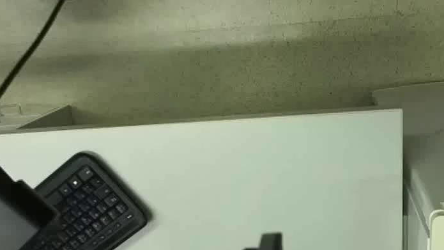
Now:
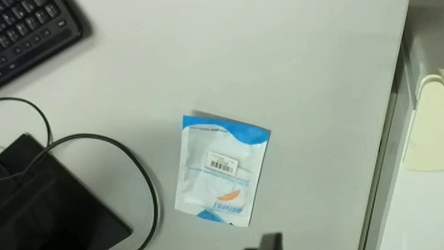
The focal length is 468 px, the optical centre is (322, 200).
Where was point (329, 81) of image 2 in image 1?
[351, 216]
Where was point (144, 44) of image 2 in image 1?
[196, 217]
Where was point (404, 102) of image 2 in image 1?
[415, 223]
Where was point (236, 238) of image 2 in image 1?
out of view
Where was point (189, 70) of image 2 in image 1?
[234, 230]
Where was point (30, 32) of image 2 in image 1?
[104, 227]
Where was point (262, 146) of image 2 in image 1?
out of view
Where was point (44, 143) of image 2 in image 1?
out of view
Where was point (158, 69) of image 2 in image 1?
[209, 234]
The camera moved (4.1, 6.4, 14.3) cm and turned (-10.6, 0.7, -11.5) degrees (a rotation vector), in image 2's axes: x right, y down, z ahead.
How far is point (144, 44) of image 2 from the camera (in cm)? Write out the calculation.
Same point in image 1: (196, 217)
Lens distortion: small
With the camera's turn undone = (196, 217) rotated by (10.6, -0.7, 11.5) degrees = (196, 104)
Parallax in y = 104 - 44 = 60 px
Pixels from centre = 104 - 200 = -96 px
Depth = (focal length * move down - pixels from centre * move ahead) / parallax = (468 * 6.4 - (-96) * 14.3) / 60 = (2995.2 - (-1372.8)) / 60 = 4368 / 60 = 72.8 cm
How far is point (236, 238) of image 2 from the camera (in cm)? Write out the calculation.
Same point in image 1: out of view, so can't triangulate
Depth by eye ~ 90.7 cm
